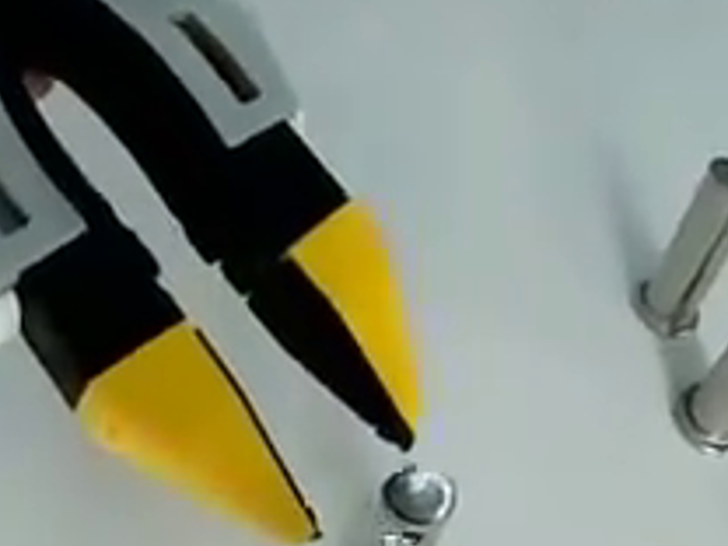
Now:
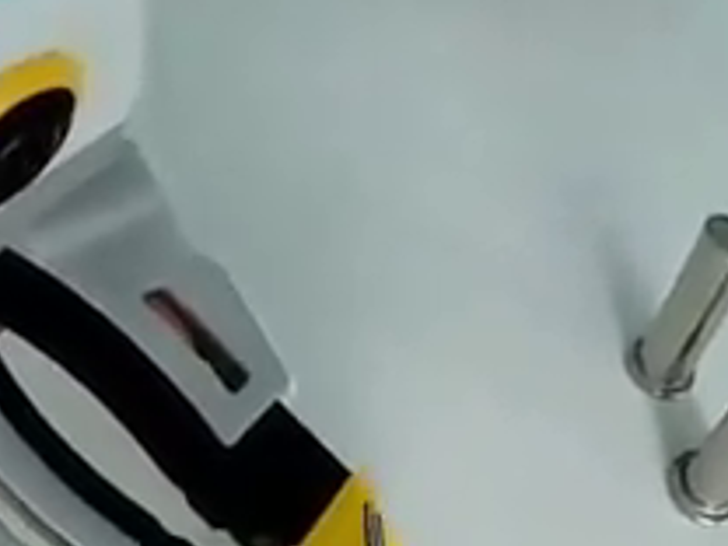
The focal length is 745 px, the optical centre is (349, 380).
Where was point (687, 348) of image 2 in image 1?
[692, 287]
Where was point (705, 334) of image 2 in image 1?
[708, 274]
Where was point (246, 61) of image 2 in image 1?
[266, 17]
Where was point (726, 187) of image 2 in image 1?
out of view
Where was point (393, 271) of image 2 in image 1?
[409, 210]
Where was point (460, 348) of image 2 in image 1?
[473, 281]
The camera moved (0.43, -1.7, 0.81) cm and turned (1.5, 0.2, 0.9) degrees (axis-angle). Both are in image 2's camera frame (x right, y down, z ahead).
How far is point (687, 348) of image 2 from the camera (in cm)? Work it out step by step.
In image 1: (692, 287)
Lens distortion: too large to triangulate
Estimated depth ~ 22.0 cm
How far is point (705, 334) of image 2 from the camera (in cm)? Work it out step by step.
In image 1: (708, 274)
Lens distortion: too large to triangulate
Estimated depth ~ 21.4 cm
